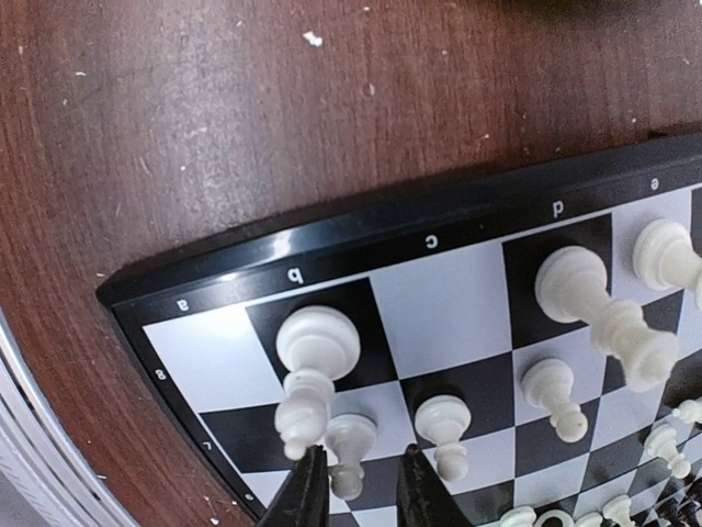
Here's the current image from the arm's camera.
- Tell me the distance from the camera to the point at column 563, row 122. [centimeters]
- 8.5 cm
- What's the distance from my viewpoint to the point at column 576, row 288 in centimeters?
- 7.3 cm
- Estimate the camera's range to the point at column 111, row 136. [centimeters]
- 8.7 cm
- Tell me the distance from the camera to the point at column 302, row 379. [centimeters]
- 7.0 cm
